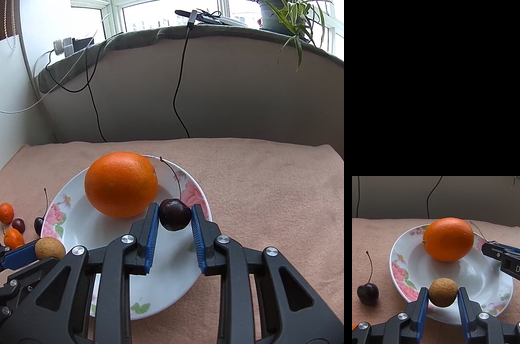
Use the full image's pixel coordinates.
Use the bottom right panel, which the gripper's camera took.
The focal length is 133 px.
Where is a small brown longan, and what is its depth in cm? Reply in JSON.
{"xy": [442, 292], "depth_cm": 11.0}
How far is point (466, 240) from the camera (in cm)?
17.9
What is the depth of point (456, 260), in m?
0.22
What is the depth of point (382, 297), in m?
0.15
